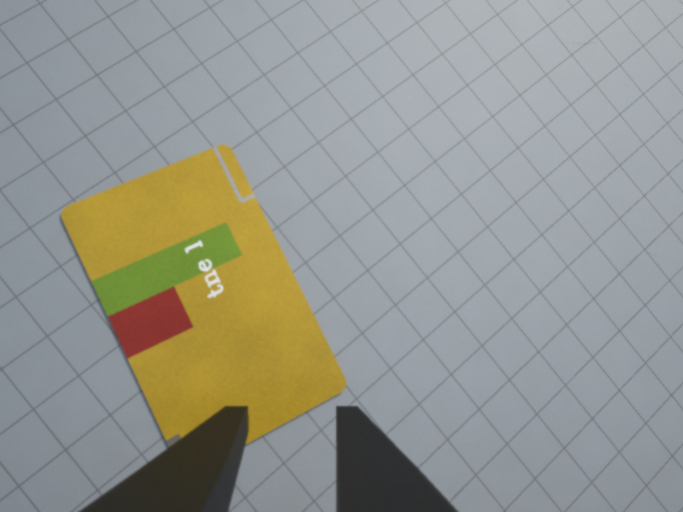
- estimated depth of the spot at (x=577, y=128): 197 millimeters.
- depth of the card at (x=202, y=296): 161 millimeters.
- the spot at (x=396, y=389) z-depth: 168 millimeters.
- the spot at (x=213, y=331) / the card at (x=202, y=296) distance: 11 millimeters.
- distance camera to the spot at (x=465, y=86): 191 millimeters.
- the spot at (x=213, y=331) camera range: 160 millimeters.
